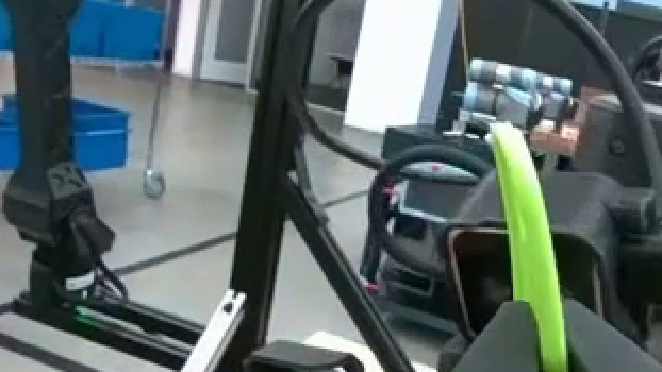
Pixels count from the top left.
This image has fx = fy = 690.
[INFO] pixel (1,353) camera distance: 215 centimetres
